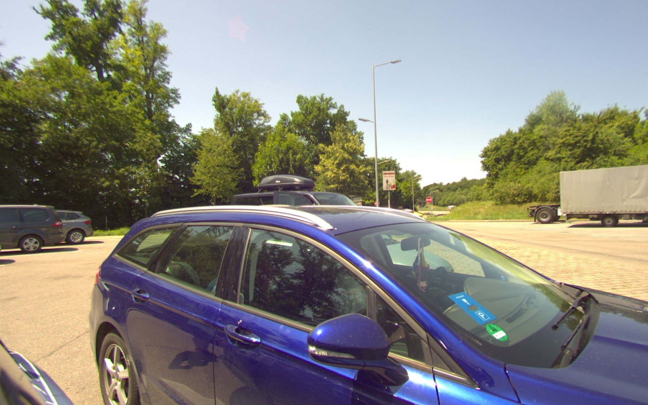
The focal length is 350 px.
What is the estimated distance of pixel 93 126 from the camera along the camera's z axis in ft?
97.1

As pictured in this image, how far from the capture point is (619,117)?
38.9 meters

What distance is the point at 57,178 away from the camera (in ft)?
77.3

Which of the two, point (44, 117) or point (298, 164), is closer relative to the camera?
point (44, 117)

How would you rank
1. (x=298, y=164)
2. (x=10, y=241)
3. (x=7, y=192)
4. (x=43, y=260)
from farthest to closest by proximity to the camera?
(x=298, y=164) > (x=7, y=192) > (x=10, y=241) > (x=43, y=260)

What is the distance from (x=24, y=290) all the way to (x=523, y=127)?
66297 mm

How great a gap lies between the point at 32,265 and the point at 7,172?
15691 millimetres

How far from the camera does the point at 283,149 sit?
3451 centimetres

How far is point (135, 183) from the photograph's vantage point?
2933 centimetres

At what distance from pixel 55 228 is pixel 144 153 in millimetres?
17944

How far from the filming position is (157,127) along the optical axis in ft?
117

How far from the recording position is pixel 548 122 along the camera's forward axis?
43.0 meters

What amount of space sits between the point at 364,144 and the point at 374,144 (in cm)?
298

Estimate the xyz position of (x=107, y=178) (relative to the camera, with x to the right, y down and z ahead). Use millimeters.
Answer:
(-15476, -1620, 25199)

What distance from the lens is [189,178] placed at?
37.4 meters

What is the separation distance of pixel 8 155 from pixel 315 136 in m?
54.1

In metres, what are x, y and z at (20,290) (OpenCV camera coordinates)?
(-5.74, 1.62, 6.65)

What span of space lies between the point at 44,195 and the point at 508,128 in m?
51.3

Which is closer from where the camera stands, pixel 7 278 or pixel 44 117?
pixel 7 278

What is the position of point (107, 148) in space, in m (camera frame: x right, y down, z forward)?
(-15.56, -3.75, 25.34)

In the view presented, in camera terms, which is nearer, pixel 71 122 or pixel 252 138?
pixel 71 122

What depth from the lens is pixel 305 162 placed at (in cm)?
3570

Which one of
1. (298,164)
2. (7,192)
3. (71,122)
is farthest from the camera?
(298,164)
